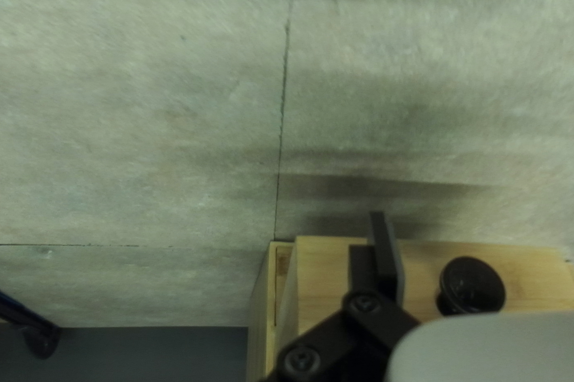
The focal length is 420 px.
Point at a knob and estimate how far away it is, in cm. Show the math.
Position in the image: (474, 285)
Endpoints: (439, 286), (503, 282)
Size in pixels = √((503 - 439)² + (286 - 282)²) = 64 px
Actual size ≈ 3.1 cm
Distance = focal length × actual size / size in pixels = 420 × 3.1 / 64 = 20.3 cm
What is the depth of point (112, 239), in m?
0.376
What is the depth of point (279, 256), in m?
0.377
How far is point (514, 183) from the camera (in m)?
0.317
